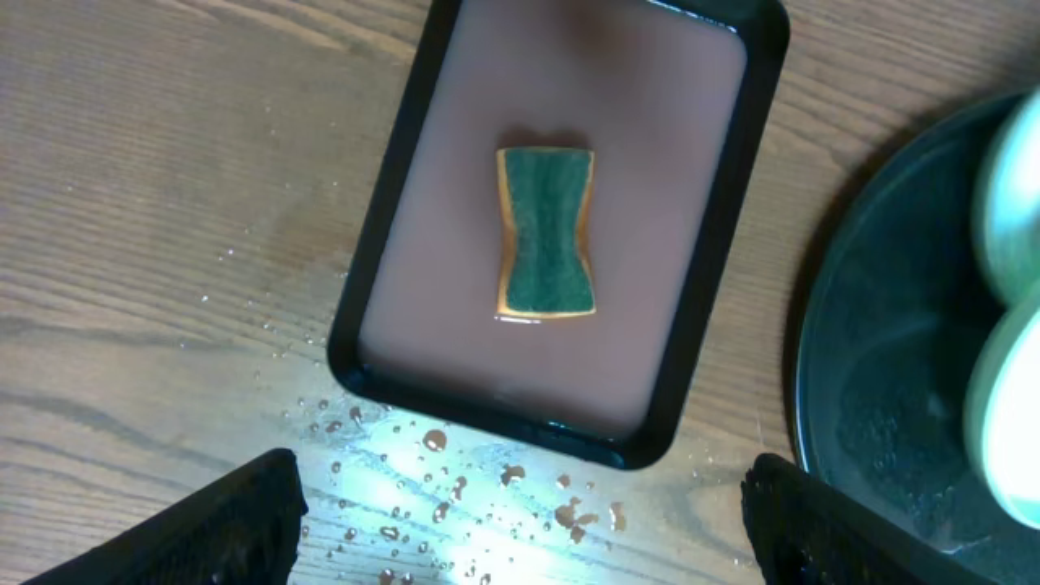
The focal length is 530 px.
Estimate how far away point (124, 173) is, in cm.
29.5
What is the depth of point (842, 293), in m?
0.323
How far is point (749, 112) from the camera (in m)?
0.316
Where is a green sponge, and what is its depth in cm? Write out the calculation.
Position in the image: (543, 173)
Opposite edges: (546, 148), (546, 317)
Size in the image = 317 - 148 = 169 px
Actual size ≈ 9.1 cm
Depth = focal length · actual size / size in the image = 530 · 9.1 / 169 = 28.5 cm
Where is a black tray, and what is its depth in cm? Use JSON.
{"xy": [576, 441], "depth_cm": 31.3}
